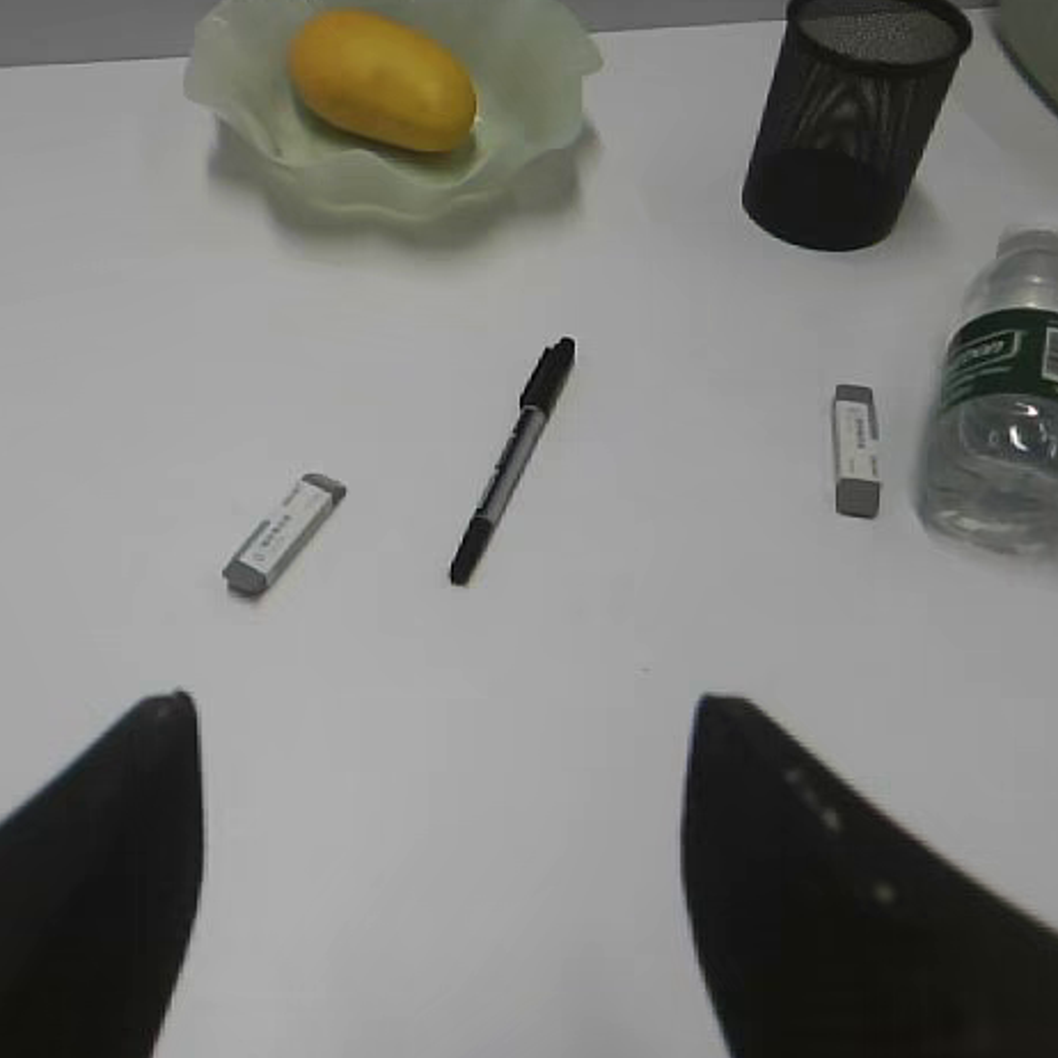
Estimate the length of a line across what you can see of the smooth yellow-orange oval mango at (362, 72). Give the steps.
Physical size ≈ 10.3 cm
Edges: (292, 49), (475, 110)
Apparent size = √((475 - 292)² + (110 - 49)²) = 193 px
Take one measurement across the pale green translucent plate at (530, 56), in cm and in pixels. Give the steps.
Physical size ≈ 19.7 cm
Edges: (186, 91), (580, 91)
Apparent size = 580 - 186 = 394 px
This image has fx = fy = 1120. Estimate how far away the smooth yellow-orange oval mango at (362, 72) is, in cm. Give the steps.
Depth = focal length × physical size / apparent size = 1120 × 10.3 / 193 = 59.8 cm
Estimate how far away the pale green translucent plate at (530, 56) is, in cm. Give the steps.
Depth = focal length × physical size / apparent size = 1120 × 19.7 / 394 = 56.0 cm
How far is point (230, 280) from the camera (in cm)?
54.0
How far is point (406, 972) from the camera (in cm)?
33.1
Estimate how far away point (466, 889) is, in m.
0.346
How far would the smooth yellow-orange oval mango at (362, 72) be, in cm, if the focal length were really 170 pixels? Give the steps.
Depth = focal length × physical size / apparent size = 170 × 10.3 / 193 = 9.1 cm
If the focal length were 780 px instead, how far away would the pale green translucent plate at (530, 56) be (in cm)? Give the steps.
Depth = focal length × physical size / apparent size = 780 × 19.7 / 394 = 39.0 cm
